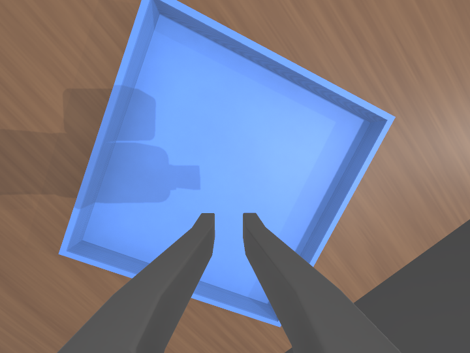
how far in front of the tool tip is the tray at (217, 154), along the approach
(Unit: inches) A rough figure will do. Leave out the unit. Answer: 4
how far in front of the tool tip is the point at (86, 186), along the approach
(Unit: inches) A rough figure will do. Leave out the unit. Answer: 3
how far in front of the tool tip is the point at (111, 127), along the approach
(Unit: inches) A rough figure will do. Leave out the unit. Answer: 3
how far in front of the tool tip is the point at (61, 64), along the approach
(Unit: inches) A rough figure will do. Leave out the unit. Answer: 4
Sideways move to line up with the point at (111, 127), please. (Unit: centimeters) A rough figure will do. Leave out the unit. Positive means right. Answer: -11
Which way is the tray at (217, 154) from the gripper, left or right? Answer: left
